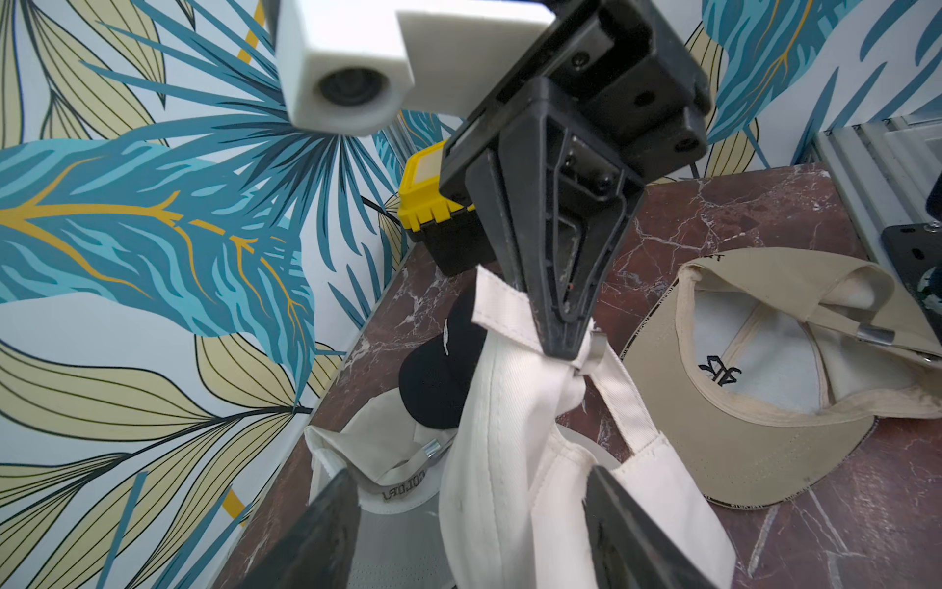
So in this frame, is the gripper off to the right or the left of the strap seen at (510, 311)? left
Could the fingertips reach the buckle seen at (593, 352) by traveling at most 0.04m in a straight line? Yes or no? no
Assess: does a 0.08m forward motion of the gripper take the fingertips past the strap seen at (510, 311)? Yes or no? yes
